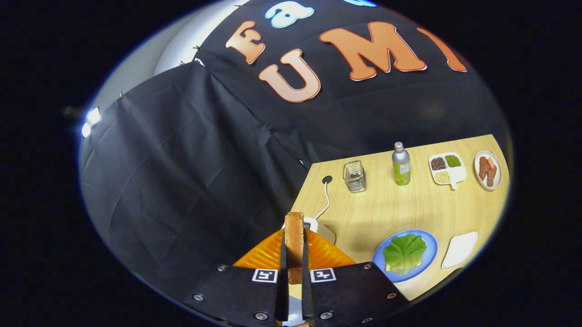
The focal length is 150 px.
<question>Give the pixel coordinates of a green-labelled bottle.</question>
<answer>[401, 164]</answer>
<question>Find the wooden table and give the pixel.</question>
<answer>[386, 209]</answer>
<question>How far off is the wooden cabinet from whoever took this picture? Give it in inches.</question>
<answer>I can't answer that: there isn't a wooden cabinet in the photo.</answer>
